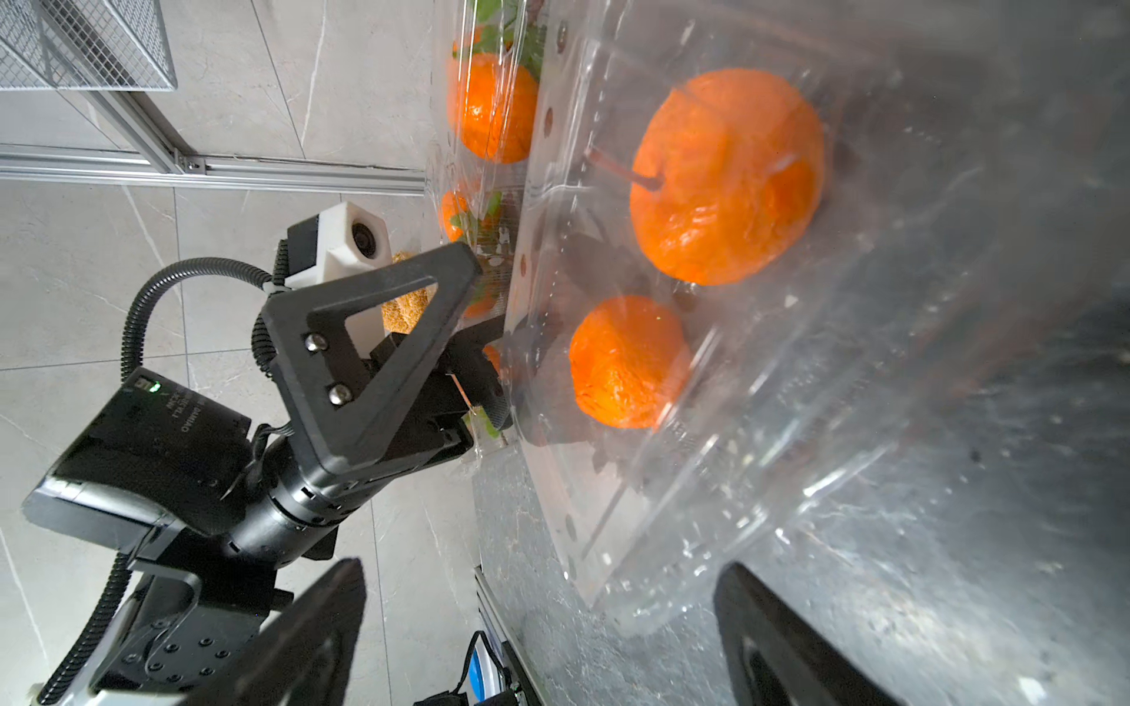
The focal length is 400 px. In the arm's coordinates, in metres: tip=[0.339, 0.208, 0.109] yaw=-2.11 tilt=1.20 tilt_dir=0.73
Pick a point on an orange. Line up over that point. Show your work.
Orange: pixel (630, 356)
Spot straight below the gripper: (821, 498)
Gap right in the picture ≈ -0.061 m
Gap up in the picture ≈ 0.036 m
Picture right, in the arm's axes = (cos(yaw), sin(yaw)) = (cos(-2.11), sin(-2.11)) = (-0.513, -0.858)
Picture up, in the arm's axes = (-sin(yaw), cos(yaw)) = (0.858, -0.513)
Move = gap right * picture right + gap up * picture up = -0.061 * (-0.513, -0.858) + 0.036 * (0.858, -0.513) = (0.062, 0.034) m
New position = tip + move = (0.339, 0.208) + (0.062, 0.034) = (0.401, 0.242) m
Length of the move = sqrt(0.062^2 + 0.034^2) = 0.071 m
Lined up before moving (within 0.02 m)? 0.071 >= 0.02, so no
